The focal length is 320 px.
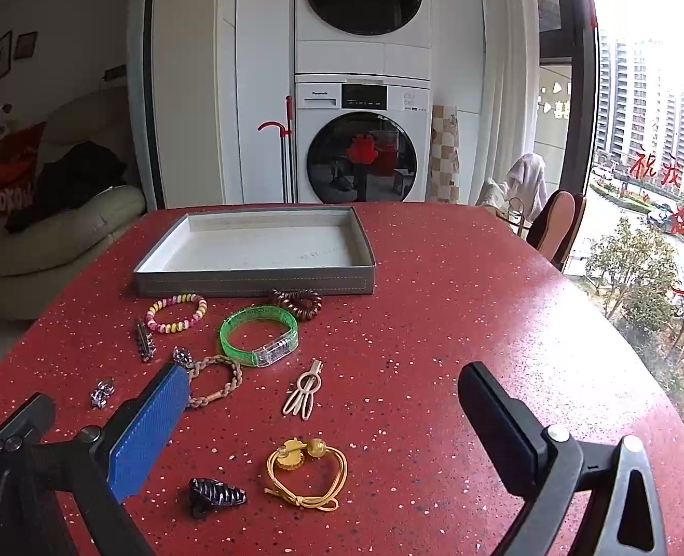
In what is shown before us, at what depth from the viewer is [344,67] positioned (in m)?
1.14

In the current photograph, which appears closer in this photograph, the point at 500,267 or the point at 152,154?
the point at 500,267

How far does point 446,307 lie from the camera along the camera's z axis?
351 mm

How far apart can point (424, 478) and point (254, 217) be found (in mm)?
464

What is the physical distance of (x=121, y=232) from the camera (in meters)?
0.95

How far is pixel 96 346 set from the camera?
264 mm

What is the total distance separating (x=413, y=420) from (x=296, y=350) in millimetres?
124

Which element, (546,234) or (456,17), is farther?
(456,17)

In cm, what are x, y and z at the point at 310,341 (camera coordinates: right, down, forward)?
(-3.0, 6.1, 29.8)

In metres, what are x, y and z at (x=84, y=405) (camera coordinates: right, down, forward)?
(-0.226, 0.116, 0.198)

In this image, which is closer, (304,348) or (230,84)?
(304,348)

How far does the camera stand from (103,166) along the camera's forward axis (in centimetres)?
106.2

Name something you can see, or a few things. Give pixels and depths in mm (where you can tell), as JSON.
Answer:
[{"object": "beige hair clip", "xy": [303, 390], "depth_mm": 241}, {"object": "grey tray", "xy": [252, 279], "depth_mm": 345}, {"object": "brown coil tie", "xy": [297, 301]}, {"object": "window", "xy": [668, 179]}, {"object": "yellow hair tie", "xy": [307, 471]}, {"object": "braided bracelet", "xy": [216, 381]}]

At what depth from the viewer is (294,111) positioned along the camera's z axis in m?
1.23

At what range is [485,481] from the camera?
173mm

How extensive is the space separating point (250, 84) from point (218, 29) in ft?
1.16

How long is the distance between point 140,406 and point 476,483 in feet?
0.69

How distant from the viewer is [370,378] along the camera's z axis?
262mm
